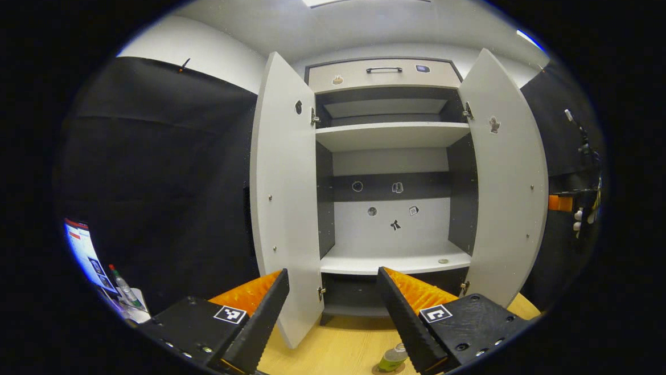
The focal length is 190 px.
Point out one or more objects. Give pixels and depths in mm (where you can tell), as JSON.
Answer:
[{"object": "small green bottle", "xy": [392, 357]}, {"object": "grey cabinet", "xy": [391, 137], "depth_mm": 571}]

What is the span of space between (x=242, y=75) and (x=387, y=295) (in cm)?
199.8

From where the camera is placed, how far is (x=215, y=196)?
84.6 cm

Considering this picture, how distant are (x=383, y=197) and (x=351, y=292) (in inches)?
18.94

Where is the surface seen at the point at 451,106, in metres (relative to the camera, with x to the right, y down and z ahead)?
(0.430, -0.339, 0.507)

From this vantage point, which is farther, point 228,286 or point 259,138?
point 228,286

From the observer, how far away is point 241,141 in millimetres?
1011

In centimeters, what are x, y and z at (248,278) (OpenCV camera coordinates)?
(-55.5, 66.7, 96.5)

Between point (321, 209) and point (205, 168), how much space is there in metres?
0.676

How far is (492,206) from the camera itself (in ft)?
1.105

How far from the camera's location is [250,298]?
0.297 ft

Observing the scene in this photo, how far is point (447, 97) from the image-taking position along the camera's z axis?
481mm

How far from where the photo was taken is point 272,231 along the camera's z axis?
0.305 meters

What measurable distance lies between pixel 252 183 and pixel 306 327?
0.457 metres

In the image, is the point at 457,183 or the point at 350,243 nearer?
the point at 457,183

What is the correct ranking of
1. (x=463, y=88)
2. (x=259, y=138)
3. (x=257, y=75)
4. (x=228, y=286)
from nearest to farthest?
1. (x=259, y=138)
2. (x=463, y=88)
3. (x=228, y=286)
4. (x=257, y=75)

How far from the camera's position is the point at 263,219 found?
28.2 centimetres

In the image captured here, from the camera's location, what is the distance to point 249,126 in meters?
1.070
